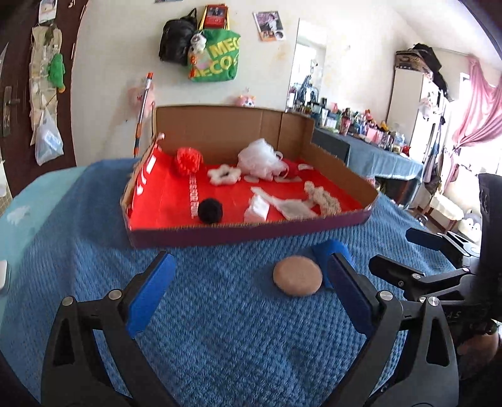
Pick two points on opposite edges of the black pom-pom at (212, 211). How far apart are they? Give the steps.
Actual size ≈ 3.3 cm
Edges: (197, 211), (222, 211)
Apparent size = 222 - 197 = 25 px
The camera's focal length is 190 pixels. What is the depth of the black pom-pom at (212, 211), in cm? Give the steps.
Depth = focal length · actual size / apparent size = 190 · 3.3 / 25 = 25.1 cm
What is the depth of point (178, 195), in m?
0.302
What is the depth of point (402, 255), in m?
0.234
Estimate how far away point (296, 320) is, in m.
0.152
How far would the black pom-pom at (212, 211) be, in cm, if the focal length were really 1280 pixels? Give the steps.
Depth = focal length · actual size / apparent size = 1280 · 3.3 / 25 = 169.0 cm
